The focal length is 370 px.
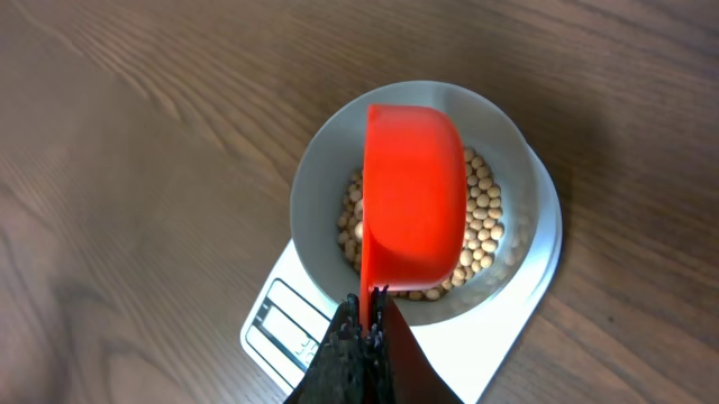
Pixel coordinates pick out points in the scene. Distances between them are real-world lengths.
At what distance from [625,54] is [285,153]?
0.248 m

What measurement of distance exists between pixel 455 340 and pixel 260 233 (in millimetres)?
173

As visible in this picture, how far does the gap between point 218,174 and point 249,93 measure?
0.265ft

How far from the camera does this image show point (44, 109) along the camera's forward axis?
471 millimetres

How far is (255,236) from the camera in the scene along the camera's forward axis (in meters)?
0.301

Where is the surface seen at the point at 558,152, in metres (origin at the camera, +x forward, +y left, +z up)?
(0.228, -0.128, 0.030)

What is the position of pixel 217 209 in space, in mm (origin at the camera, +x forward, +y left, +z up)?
(323, 123, -8)

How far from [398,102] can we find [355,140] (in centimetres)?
3.4

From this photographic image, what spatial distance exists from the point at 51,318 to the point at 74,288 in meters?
0.042

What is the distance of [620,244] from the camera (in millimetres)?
205

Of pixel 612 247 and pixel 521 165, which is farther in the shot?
pixel 612 247

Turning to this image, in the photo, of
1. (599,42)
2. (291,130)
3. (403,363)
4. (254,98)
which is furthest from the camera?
(254,98)

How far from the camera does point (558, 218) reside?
19.7 cm

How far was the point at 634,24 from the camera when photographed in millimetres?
229

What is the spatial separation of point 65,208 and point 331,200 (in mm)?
365

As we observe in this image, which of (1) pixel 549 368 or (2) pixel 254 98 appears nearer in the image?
(1) pixel 549 368

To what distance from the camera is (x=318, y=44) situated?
32.2 cm

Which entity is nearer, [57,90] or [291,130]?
[291,130]

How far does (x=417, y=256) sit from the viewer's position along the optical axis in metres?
0.097

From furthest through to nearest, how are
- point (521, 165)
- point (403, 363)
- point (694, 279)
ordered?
point (694, 279)
point (521, 165)
point (403, 363)

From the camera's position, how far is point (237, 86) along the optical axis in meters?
0.347

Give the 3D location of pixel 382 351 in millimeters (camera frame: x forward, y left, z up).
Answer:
(68, -5, -28)

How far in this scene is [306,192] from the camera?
20.0 cm
